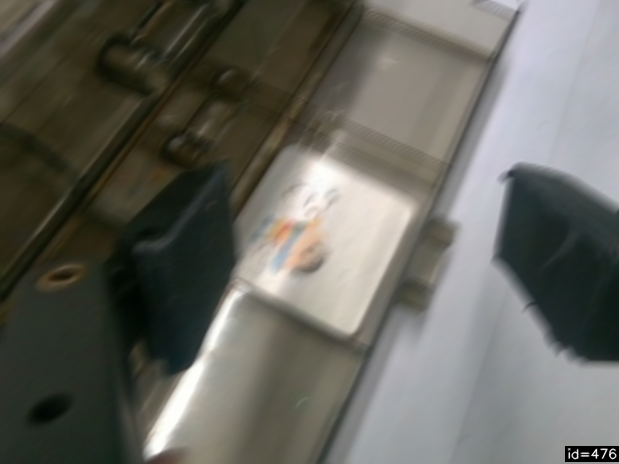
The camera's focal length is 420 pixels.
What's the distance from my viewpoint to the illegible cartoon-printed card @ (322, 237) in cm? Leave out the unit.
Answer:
15.4
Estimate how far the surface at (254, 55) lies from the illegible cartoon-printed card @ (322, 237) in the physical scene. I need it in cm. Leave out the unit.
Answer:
6.6
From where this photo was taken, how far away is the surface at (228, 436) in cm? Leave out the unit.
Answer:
14.0
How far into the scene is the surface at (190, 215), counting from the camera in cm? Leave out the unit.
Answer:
8.2
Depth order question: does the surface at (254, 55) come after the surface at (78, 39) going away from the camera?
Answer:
Yes
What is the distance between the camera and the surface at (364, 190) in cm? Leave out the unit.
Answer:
16.0
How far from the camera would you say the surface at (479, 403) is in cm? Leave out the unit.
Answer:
13.9
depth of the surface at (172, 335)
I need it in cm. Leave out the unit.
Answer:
8.0
